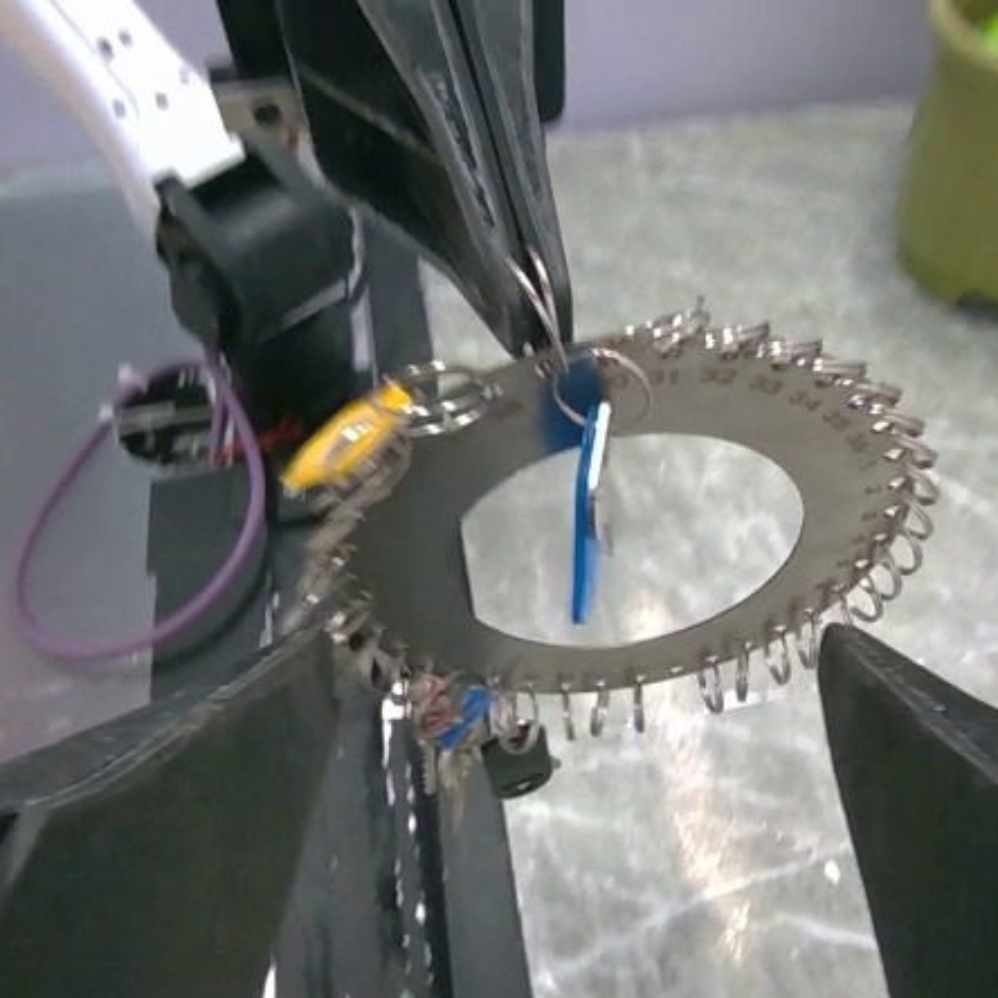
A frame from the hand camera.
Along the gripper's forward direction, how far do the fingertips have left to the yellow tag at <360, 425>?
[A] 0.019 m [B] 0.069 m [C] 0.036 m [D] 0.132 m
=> [C]
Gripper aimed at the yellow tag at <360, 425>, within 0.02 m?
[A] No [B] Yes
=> [A]
